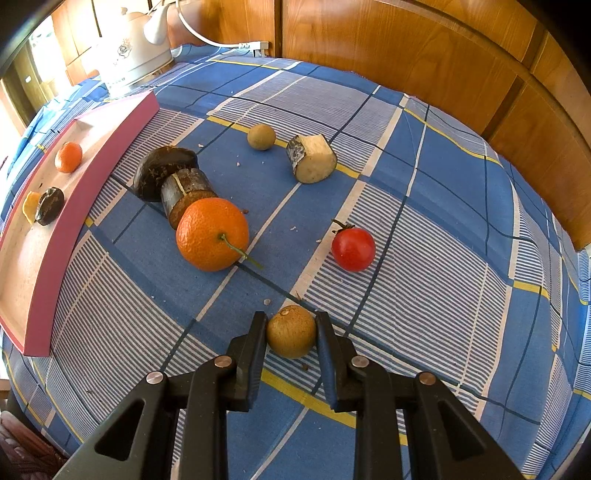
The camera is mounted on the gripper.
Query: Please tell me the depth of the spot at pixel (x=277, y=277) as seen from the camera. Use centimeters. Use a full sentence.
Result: In camera coordinates, the spot at pixel (x=277, y=277) has a depth of 13.5 centimeters.
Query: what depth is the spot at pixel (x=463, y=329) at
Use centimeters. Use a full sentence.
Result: Seen from the camera, the spot at pixel (x=463, y=329) lies at a depth of 12.3 centimeters.
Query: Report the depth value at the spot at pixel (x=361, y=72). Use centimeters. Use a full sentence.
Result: In camera coordinates, the spot at pixel (x=361, y=72) has a depth of 26.6 centimeters.
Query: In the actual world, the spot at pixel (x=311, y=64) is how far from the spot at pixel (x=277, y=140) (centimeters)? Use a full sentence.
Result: The segment joining the spot at pixel (x=311, y=64) and the spot at pixel (x=277, y=140) has a length of 21.9 centimeters.
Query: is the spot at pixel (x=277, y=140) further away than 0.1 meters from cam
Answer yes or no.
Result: Yes
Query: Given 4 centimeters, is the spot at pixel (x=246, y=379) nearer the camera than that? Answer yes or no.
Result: No
